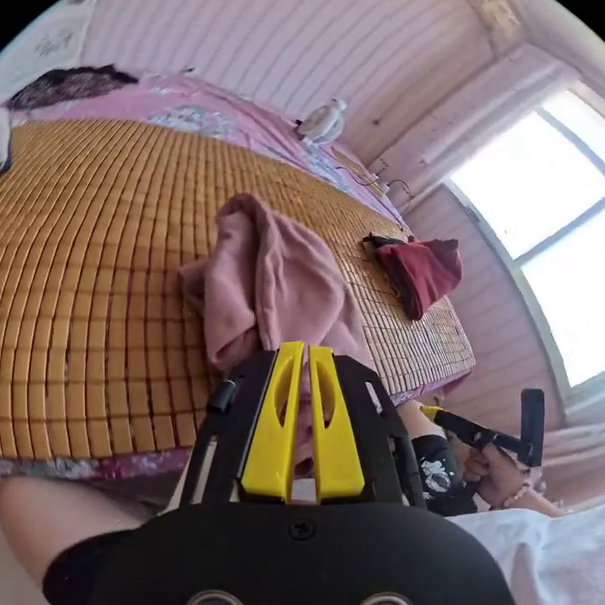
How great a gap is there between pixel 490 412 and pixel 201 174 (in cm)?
258.2

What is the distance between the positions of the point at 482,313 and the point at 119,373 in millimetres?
2401

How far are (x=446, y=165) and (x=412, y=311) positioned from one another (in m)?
2.07

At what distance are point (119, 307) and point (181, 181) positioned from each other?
0.44 m

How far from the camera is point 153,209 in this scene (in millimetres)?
474

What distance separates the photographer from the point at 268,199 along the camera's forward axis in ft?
2.56

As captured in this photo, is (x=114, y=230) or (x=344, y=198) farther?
(x=344, y=198)

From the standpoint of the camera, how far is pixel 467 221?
76.73 inches

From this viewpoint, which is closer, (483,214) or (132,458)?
(132,458)

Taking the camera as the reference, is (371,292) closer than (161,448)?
No

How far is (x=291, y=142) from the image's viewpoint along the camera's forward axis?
1.34 m

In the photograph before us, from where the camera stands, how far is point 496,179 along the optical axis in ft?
5.90

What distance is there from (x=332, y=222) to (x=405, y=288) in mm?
396

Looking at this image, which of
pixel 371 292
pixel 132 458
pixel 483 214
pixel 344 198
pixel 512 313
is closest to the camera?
pixel 132 458

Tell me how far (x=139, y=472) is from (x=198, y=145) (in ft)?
3.28

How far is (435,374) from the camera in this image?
2.640 feet

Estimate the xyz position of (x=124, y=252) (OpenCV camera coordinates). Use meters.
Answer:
(-0.336, -0.109, 0.377)

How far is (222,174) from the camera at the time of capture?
718 mm

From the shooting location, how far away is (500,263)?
1686 mm

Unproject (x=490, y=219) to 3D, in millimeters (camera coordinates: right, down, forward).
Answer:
(1886, -937, 1918)

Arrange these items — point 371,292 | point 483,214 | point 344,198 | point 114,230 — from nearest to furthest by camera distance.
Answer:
point 114,230 < point 371,292 < point 344,198 < point 483,214

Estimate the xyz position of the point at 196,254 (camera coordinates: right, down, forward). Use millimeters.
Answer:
(-222, -106, 474)

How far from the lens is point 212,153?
767 millimetres
